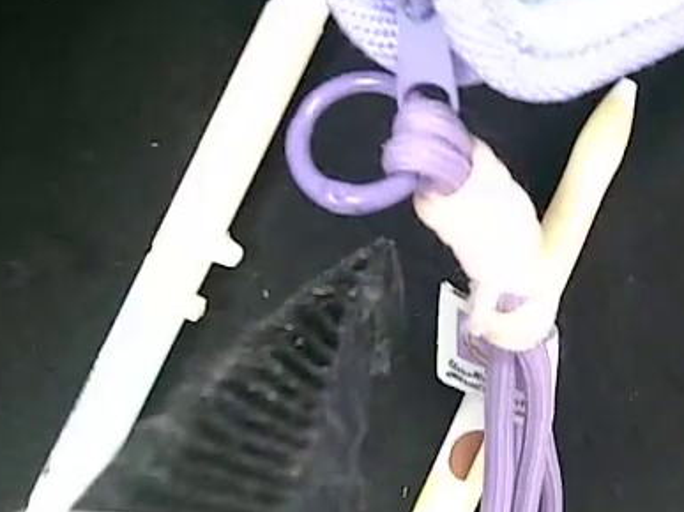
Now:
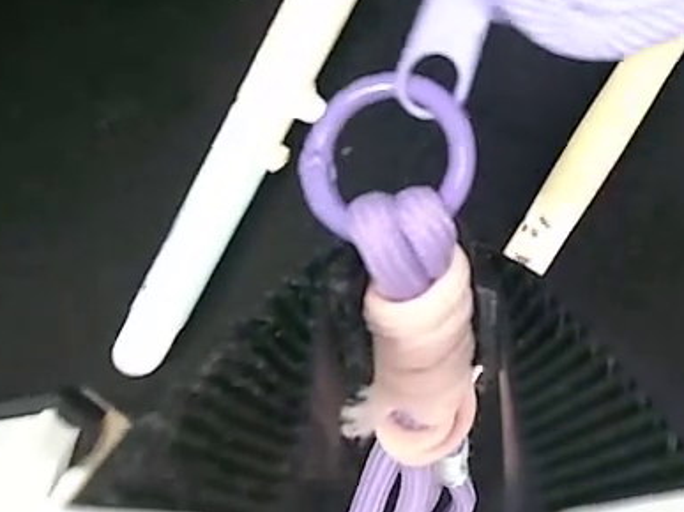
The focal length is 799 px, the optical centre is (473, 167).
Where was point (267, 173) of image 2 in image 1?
[185, 323]
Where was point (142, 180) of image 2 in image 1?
[50, 342]
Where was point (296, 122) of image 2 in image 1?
[214, 266]
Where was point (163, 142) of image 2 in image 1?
[74, 298]
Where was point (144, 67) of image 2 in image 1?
[53, 222]
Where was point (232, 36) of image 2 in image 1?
[147, 182]
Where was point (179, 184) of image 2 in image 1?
[91, 342]
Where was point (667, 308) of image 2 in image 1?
[596, 414]
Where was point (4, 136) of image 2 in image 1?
out of view
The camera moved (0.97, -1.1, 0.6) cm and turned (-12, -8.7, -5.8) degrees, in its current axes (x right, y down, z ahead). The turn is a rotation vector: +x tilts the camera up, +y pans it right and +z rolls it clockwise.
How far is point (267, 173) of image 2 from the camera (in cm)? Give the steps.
Match in image 1: (185, 323)
Lens distortion: small
Corrected for the turn = (185, 323) rotated by (12, 8.7, 5.8) degrees = (314, 129)
Parallax in x = 314 - 267 = 47 px
Pixels from centre = 314 - 473 = -159 px
Depth = (focal length * move right - pixels from centre * move ahead) / parallax = (799 * 0.97 - (-159) * 0.6) / 47 = (775.03 - (-95.4)) / 47 = 870.43 / 47 = 18.5 cm
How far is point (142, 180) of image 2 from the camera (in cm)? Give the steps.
Match in image 1: (50, 342)
Lens distortion: small
Corrected for the turn = (50, 342) rotated by (12, 8.7, 5.8) degrees = (195, 132)
Parallax in x = 195 - 142 = 53 px
Pixels from centre = 195 - 473 = -278 px
Depth = (focal length * move right - pixels from centre * move ahead) / parallax = (799 * 0.97 - (-278) * 0.6) / 53 = (775.03 - (-166.8)) / 53 = 941.83 / 53 = 17.8 cm
